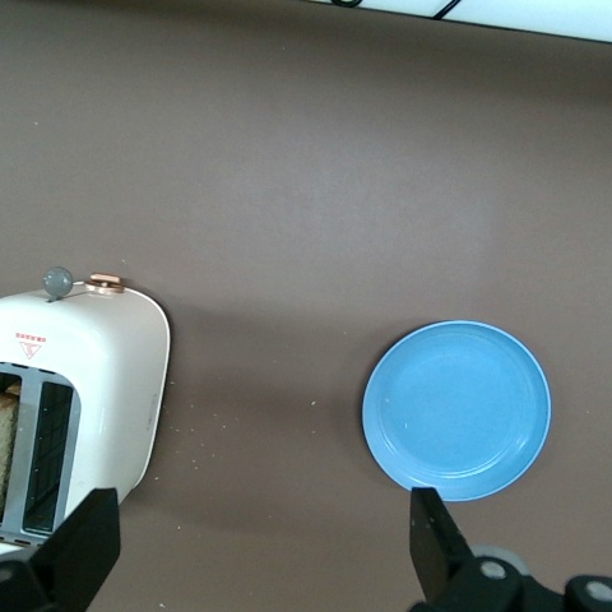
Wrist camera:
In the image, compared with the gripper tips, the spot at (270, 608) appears lower.
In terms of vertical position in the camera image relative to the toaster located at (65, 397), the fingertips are further down.
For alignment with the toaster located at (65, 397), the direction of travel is left.
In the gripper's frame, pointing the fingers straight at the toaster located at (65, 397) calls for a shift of 18.0 cm left and 2.9 cm down.
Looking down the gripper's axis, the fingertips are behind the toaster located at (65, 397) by 23.7 cm.
